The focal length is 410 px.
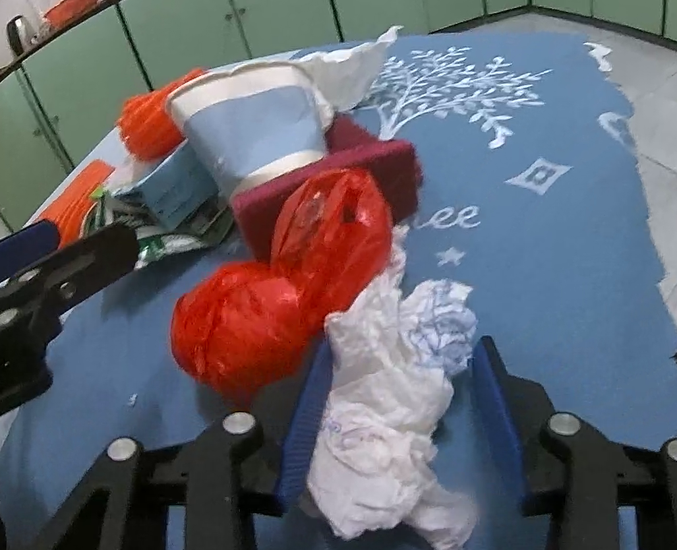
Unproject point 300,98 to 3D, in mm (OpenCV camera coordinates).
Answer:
(-21, -87, 189)

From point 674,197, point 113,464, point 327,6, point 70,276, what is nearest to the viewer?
point 113,464

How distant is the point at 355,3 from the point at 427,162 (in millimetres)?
1740

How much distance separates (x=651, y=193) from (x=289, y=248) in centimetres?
100.8

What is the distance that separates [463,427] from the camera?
114mm

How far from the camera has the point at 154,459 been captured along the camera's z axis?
7.4cm

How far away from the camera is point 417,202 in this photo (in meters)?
0.192

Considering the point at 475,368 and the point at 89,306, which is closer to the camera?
the point at 475,368

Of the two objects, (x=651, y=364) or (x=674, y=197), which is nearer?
(x=651, y=364)

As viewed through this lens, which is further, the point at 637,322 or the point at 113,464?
the point at 637,322

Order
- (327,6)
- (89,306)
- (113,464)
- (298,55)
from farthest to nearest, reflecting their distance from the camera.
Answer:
(327,6) > (298,55) > (89,306) > (113,464)

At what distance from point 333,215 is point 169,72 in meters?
1.636

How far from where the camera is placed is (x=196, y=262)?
211mm

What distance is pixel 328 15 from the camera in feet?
4.971

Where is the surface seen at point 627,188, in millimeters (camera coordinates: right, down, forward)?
(132, -39, 149)

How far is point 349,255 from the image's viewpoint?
121 mm

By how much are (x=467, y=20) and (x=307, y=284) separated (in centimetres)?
227.4

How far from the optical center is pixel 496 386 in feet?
0.297

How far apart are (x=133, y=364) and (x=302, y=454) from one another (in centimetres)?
12.9

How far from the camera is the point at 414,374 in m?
0.107

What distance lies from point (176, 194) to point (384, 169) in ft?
0.368

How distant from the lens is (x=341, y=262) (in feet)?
0.396

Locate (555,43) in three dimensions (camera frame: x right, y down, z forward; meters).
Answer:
(0.198, -0.219, 0.294)
